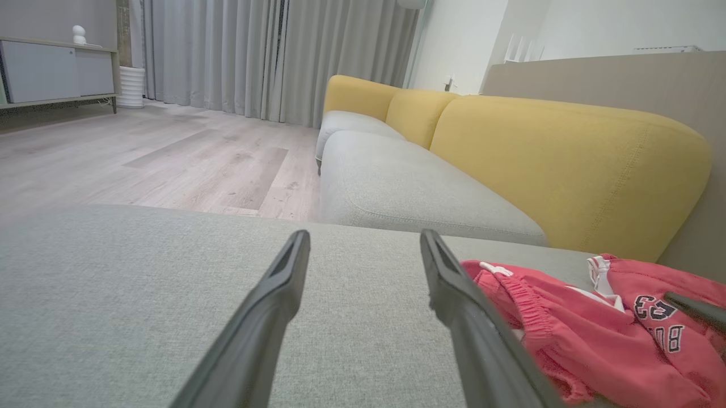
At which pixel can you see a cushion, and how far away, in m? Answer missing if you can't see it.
(114,283), 0.2 m
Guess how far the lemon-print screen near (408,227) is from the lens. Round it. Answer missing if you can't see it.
missing
